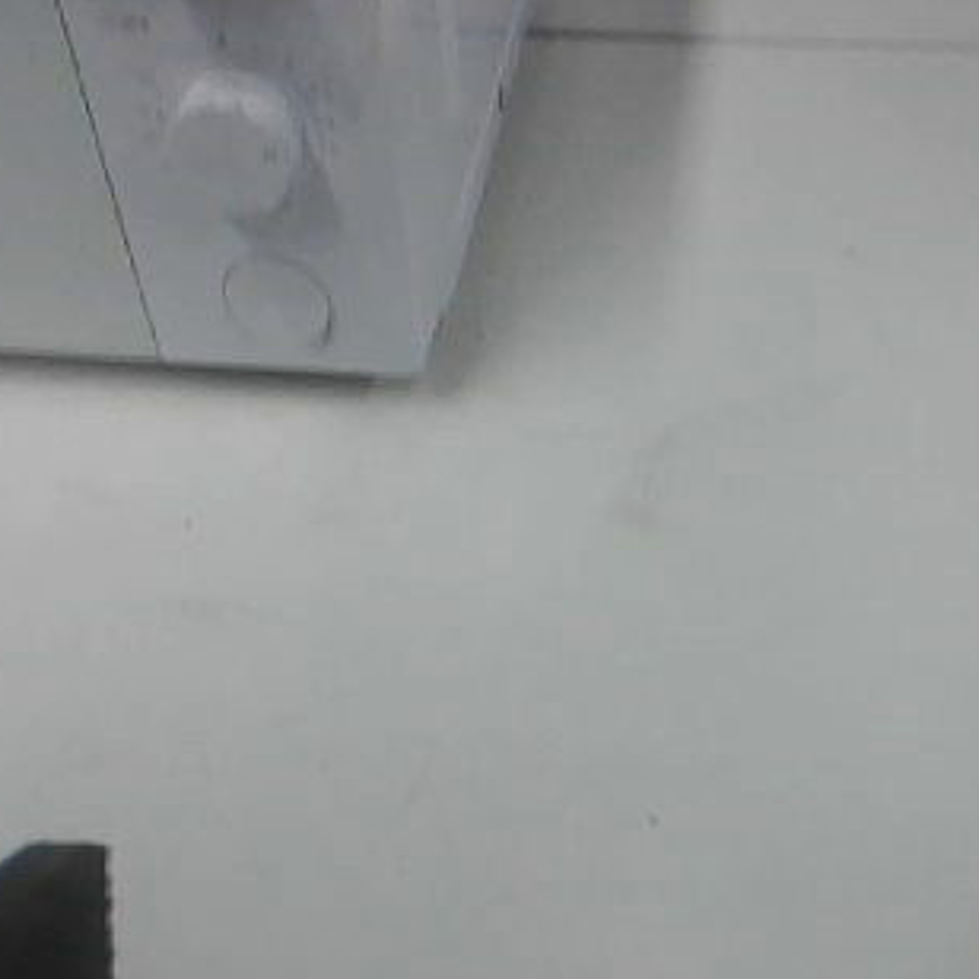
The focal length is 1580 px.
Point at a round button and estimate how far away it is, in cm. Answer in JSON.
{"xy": [278, 300], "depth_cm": 51.5}
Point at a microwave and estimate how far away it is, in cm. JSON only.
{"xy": [135, 100], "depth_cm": 46.6}
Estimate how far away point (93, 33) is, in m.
0.453
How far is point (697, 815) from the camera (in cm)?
43.7
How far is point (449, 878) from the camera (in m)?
0.426
